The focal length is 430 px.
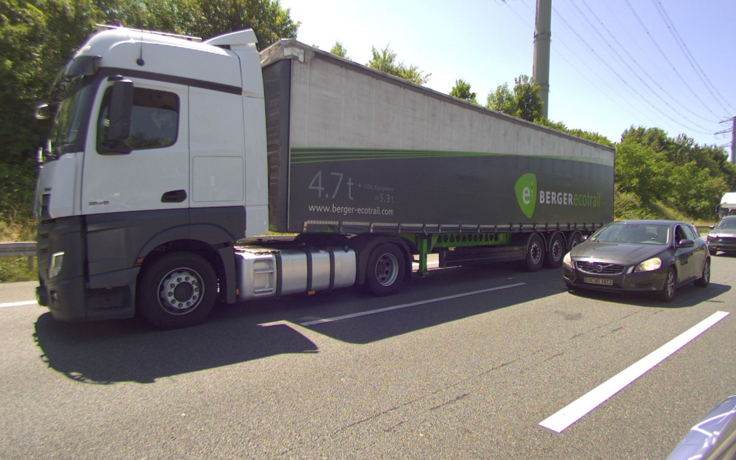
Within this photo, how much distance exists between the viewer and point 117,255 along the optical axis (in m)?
5.03

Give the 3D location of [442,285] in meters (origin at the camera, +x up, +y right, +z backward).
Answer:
(-1.12, 1.54, -9.10)

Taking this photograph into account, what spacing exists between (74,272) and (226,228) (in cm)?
183

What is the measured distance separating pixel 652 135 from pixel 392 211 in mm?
82499

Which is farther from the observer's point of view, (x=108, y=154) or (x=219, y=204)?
(x=219, y=204)

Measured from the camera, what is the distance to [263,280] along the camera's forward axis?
6242 mm

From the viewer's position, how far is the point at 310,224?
6689mm

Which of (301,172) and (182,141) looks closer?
(182,141)

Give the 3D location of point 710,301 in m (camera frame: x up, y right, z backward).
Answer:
(-1.20, 5.98, -7.71)

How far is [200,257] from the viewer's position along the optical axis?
5755mm

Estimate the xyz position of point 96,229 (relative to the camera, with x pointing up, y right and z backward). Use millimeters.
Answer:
(2, -3090, -4858)

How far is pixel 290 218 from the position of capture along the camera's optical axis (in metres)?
6.63

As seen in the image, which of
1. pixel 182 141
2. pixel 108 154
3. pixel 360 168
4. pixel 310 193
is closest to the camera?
pixel 108 154

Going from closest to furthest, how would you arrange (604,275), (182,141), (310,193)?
(182,141), (310,193), (604,275)

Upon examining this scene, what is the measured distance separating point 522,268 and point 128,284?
396 inches

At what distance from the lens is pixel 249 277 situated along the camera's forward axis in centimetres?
623

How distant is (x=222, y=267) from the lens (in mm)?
6512

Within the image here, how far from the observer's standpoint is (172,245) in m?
5.43

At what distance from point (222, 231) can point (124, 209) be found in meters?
1.21

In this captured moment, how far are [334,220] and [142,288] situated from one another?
9.66 ft

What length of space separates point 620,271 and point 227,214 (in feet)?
22.0

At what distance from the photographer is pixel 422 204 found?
850 cm

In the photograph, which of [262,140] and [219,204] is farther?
[262,140]
